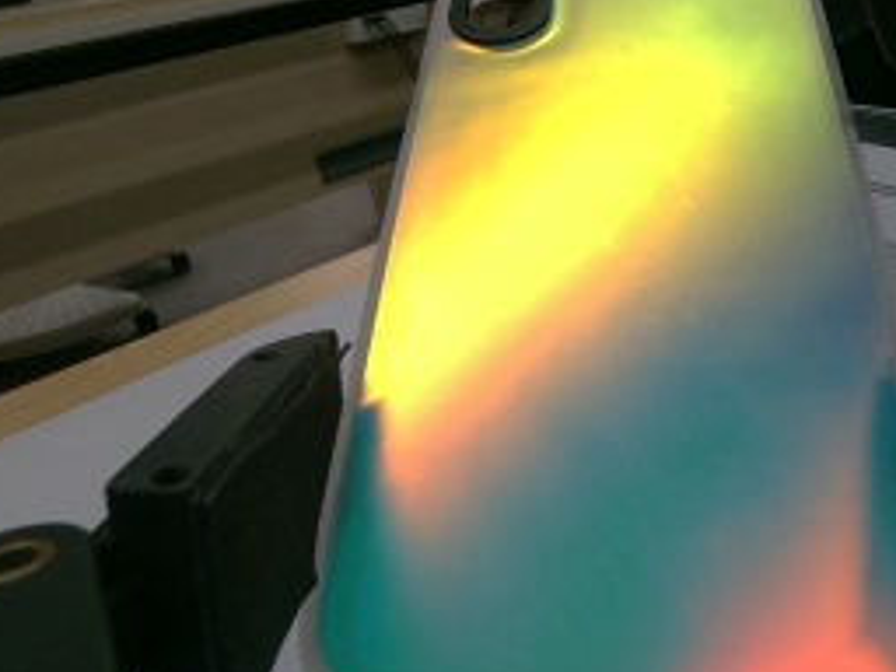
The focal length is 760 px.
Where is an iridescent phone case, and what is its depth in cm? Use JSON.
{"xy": [638, 547], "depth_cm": 7.7}
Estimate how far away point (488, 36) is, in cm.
12.8
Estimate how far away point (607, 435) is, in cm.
8.3
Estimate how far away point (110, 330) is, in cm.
177.5
